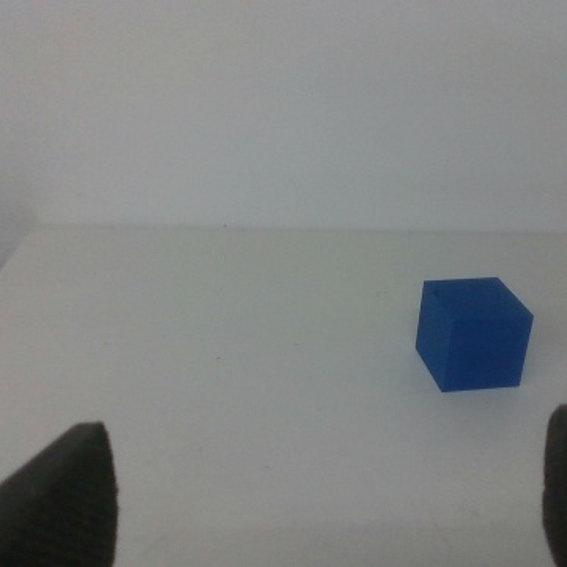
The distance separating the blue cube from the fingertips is 31.6 cm.
